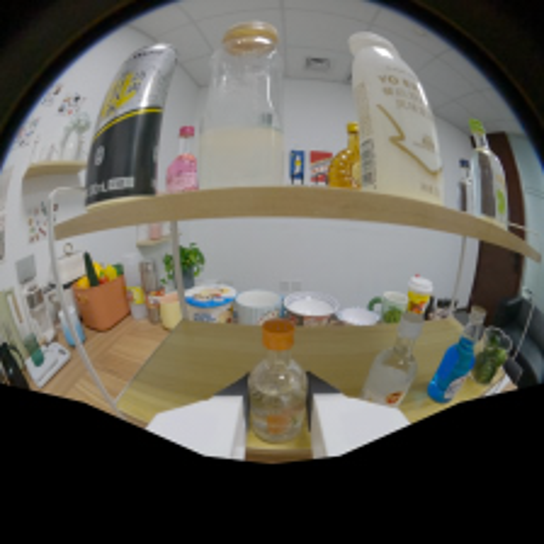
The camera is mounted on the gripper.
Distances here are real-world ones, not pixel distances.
**Question:** distance the point at (x=146, y=168) and the point at (x=414, y=263)
Answer in a sentence.
**Answer:** Going straight from the point at (x=146, y=168) to the point at (x=414, y=263) covers 2350 mm.

**Question:** Can you tell how far the point at (x=331, y=139) is from the camera? Answer in a sentence.
**Answer:** The distance between the lens and the point at (x=331, y=139) is 1607 mm.

**Question:** How far off is the point at (x=438, y=333) from the point at (x=331, y=139)? Answer in a sentence.
**Answer:** Measured in 3D, the distance from the point at (x=331, y=139) to the point at (x=438, y=333) is 1918 mm.

**Question:** Estimate the camera's range to the point at (x=414, y=263). Answer in a sentence.
**Answer:** From the look of it, the point at (x=414, y=263) is 1859 mm from the camera.

**Question:** How far is the point at (x=115, y=329) from me, looking through this camera? Answer in a sentence.
**Answer:** In camera coordinates, the point at (x=115, y=329) has a depth of 518 mm.

**Question:** Of the two, the point at (x=108, y=355) and the point at (x=273, y=350), which one is farther back? Answer in a sentence.
**Answer:** Comparing how far the point at (x=108, y=355) and the point at (x=273, y=350) are from the camera, the farther is the point at (x=108, y=355).

